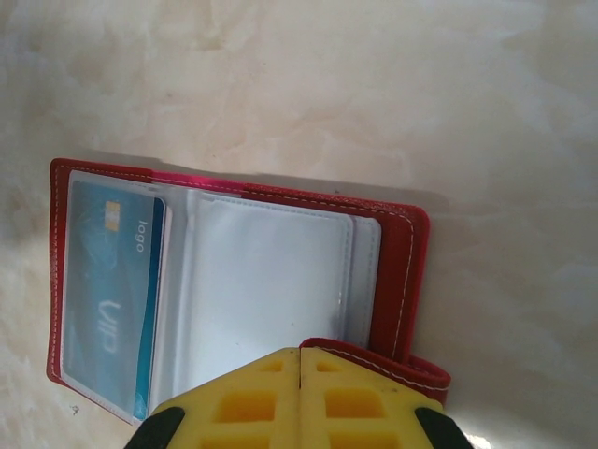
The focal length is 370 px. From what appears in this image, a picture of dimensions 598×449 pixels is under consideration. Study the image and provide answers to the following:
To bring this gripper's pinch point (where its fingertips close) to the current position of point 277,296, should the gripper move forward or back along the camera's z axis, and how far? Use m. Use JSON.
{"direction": "forward", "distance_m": 0.019}

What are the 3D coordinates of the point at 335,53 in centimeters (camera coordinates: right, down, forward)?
(1.1, -5.1, 10.7)

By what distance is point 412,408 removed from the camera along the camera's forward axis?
0.063 meters

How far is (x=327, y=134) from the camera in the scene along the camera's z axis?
11.0 cm

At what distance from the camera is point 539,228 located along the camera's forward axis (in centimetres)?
8.7

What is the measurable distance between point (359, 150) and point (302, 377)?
64mm

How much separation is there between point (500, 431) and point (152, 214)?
0.123m

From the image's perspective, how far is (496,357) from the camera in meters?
0.093

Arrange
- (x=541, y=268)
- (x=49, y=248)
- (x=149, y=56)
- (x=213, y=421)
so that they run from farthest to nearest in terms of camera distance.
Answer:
(x=49, y=248)
(x=149, y=56)
(x=541, y=268)
(x=213, y=421)

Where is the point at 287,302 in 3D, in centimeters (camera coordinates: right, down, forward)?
(-0.4, 2.2, 11.1)

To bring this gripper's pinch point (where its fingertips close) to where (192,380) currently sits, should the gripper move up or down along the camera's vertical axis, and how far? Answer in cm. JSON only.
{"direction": "down", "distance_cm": 1.9}

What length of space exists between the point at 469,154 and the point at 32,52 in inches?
8.01

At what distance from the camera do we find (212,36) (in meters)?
0.127

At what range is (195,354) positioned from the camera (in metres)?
0.129

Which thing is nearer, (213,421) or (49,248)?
(213,421)

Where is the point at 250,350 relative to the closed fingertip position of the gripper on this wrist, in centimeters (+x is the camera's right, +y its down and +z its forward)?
(-1.6, 0.4, 2.5)

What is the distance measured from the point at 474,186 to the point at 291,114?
2.27 inches

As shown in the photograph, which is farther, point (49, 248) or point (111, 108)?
point (49, 248)

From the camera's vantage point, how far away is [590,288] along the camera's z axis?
0.083 metres

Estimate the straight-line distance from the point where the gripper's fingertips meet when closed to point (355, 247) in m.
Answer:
0.034

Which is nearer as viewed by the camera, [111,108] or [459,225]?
[459,225]

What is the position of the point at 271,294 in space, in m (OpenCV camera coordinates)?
(-0.009, 0.020, 0.113)

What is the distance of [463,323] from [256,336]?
61 millimetres

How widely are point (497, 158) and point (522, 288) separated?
0.032 meters

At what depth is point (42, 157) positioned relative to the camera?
0.178 meters

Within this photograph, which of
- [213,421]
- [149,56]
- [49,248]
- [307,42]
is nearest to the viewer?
[213,421]

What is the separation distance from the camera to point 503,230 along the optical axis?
0.296 ft
